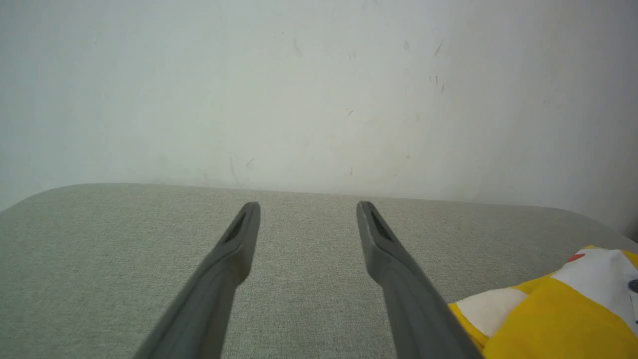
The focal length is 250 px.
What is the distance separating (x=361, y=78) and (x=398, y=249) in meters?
0.456

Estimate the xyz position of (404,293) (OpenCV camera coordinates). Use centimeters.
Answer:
(2.4, 3.2, 6.6)

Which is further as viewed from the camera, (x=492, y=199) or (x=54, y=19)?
(x=492, y=199)

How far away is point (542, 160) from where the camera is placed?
1.969 feet

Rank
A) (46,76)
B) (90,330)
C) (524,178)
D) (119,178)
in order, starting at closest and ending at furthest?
(90,330), (46,76), (119,178), (524,178)

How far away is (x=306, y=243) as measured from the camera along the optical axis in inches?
11.71

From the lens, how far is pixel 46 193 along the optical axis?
0.370m

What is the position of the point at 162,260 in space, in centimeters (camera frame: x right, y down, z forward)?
(-15.9, 9.0, 25.1)

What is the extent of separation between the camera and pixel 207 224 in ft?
1.041

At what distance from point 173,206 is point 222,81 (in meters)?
0.249

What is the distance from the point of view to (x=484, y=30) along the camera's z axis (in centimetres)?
45.6

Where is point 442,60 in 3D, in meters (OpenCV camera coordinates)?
(0.247, -0.222, 0.475)

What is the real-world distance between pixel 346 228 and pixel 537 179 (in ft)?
2.018

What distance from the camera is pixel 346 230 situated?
33.1 cm

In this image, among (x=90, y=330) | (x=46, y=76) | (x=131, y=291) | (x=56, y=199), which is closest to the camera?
(x=90, y=330)

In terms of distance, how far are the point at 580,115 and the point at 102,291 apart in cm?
92.1

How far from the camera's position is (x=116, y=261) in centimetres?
24.4

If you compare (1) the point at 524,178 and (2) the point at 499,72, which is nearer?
(2) the point at 499,72

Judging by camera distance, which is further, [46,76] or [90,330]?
[46,76]

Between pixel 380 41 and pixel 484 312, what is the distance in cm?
44.0

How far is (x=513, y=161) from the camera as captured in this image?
1.950 feet

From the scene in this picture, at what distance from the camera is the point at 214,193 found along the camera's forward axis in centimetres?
40.6

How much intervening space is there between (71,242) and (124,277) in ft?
0.334
